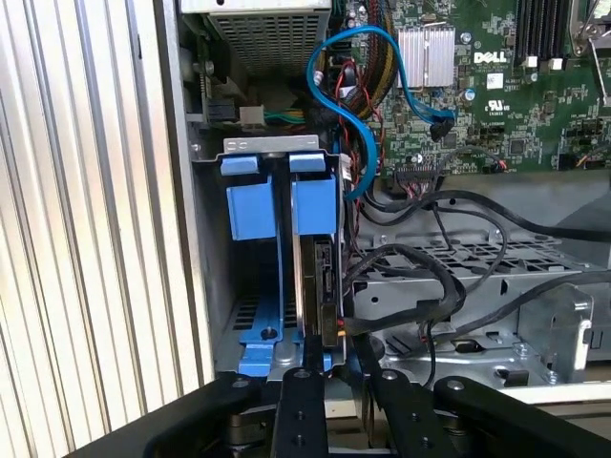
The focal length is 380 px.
### Give an estimate of the distance between pixel (x=42, y=23) and pixel (x=506, y=307). Answer in metres. Format: JSON
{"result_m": 0.404}

### Can you tell how far pixel (x=587, y=279) is from the camera in metres? Format: JSON
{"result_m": 0.221}

### Measure how far pixel (x=328, y=301) and pixel (x=462, y=443) are from each other. Answer in metres. Format: JSON
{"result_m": 0.106}

### What depth does the camera see pixel (x=506, y=307) at in metres? Format: JSON
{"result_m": 0.248}

### When you look at this picture and think about how far things are from the camera, which would you say is nearer, pixel (x=33, y=321) or pixel (x=462, y=443)? Format: JSON
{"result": "pixel (x=462, y=443)"}

